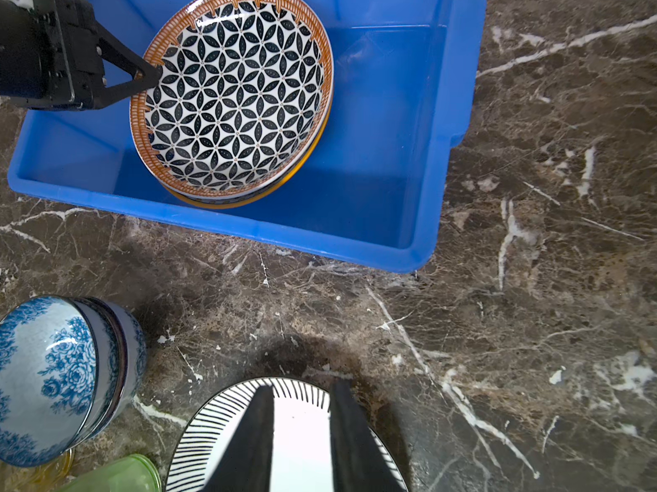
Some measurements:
Operator: How far does the arm still need to advance before the fingertips are even with the patterned plate located at (236, 94)? I need it in millimetres. Reply in plain English.
Robot: In the pointing direction, the distance still to close between the jaws and the patterned plate located at (236, 94) is 268 millimetres.
Operator: How far should the fingers shift up or down, in the wrist frame, to be in line with the patterned plate located at (236, 94)? I need it in millimetres. Reply in plain English.
Robot: The end-effector-frame vertical offset from the gripper line to the patterned plate located at (236, 94) comes out to 80 millimetres up.
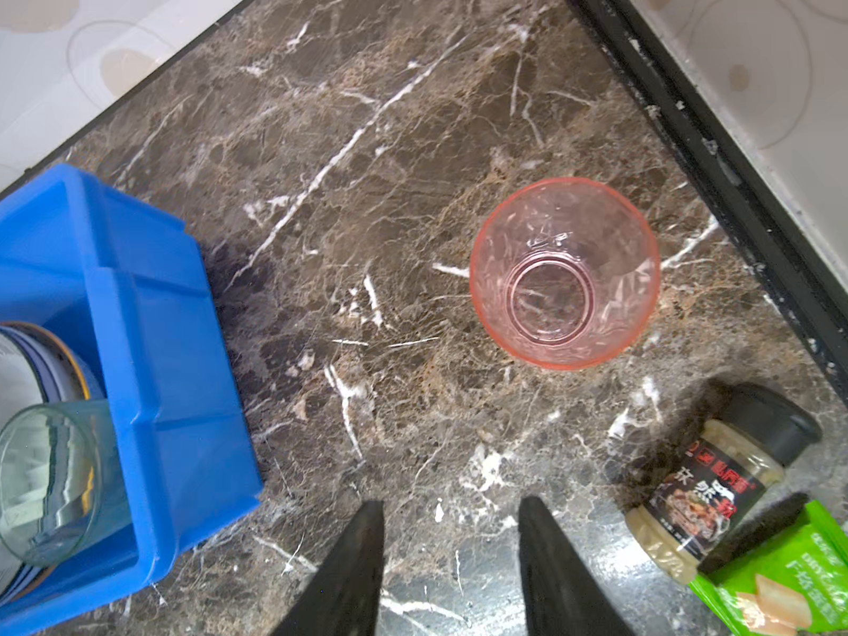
Operator: How far does the arm still need to advance before the fingertips are even with the green snack packet located at (792, 583)? I need it in millimetres. Reply in plain English.
Robot: In the pointing direction, the distance still to close between the jaws and the green snack packet located at (792, 583) is 44 millimetres.
Operator: How far should the fingers shift up or down, in the wrist frame, to be in line with the green snack packet located at (792, 583)? I need it in millimetres. Reply in plain English.
Robot: The end-effector-frame vertical offset from the gripper line to the green snack packet located at (792, 583) comes out to 116 millimetres down.
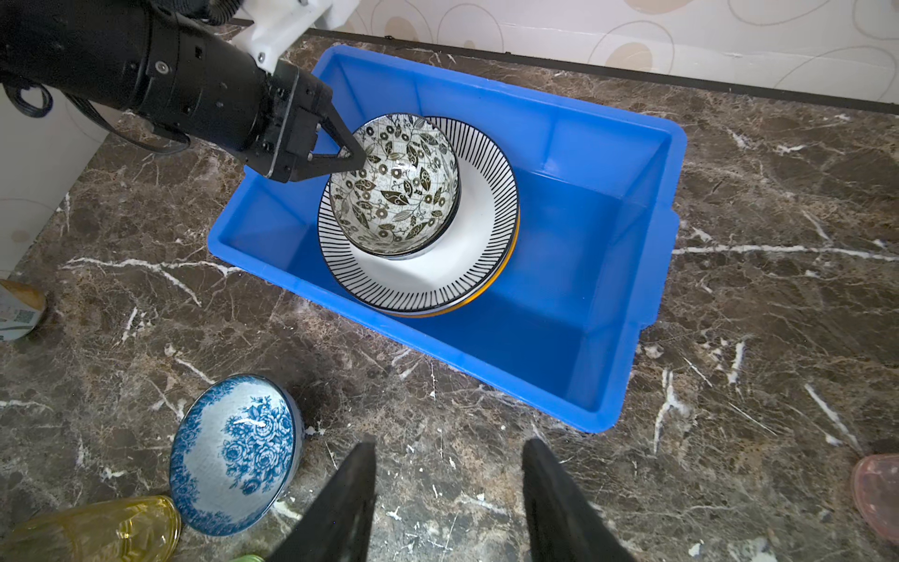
Operator: How far does the arm still need to advance before the fingertips are even with the striped-rim plate located at (466, 271)? I need it in millimetres. Reply in plain English.
Robot: In the pointing direction, the distance still to close between the jaws and the striped-rim plate located at (466, 271) is 211 millimetres.
Operator: How far should the fingers shift up or down, in the wrist frame, to be in line with the black-white floral bowl located at (394, 187)? I need it in millimetres. Reply in plain English.
Robot: The end-effector-frame vertical offset from the gripper line to the black-white floral bowl located at (394, 187) comes out to 22 millimetres up.
